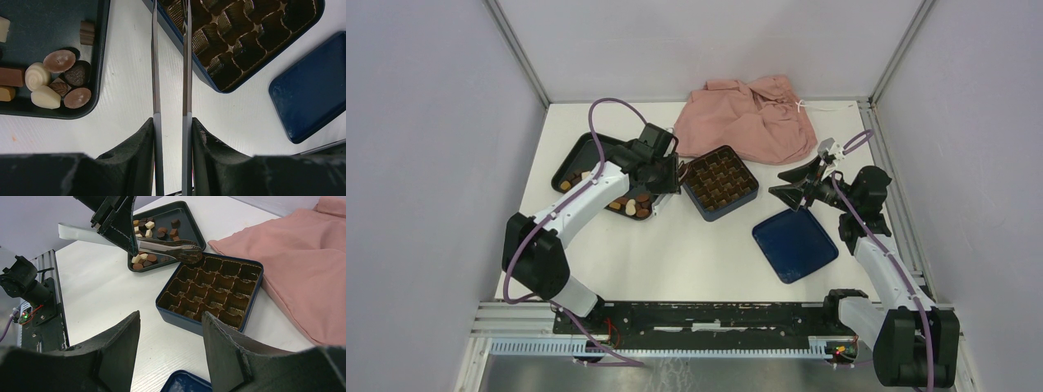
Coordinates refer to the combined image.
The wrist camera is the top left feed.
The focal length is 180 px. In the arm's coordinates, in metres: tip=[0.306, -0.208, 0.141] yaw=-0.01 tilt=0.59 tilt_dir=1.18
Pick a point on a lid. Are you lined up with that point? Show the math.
Lid: at (310, 102)
Spot straight below the gripper: (153, 83)
Error right in the image ≈ 0.330 m
Error up in the image ≈ -0.066 m
Image right, in the arm's axes = (cos(yaw), sin(yaw)) = (cos(-0.01), sin(-0.01)) = (1.000, -0.010)
Image up, in the arm's axes = (-sin(yaw), cos(yaw)) = (0.010, 1.000)
Move = error right × image right + error up × image up = 0.330 × (1.000, -0.010) + (-0.066) × (0.010, 1.000) = (0.329, -0.069) m
Goal = tip + move = (0.306, -0.208) + (0.329, -0.069) = (0.635, -0.277) m
Distance to move = √(0.329² + (-0.069)²) = 0.336 m
Lined up (within 0.02 m)? 0.336 ≥ 0.02, so no
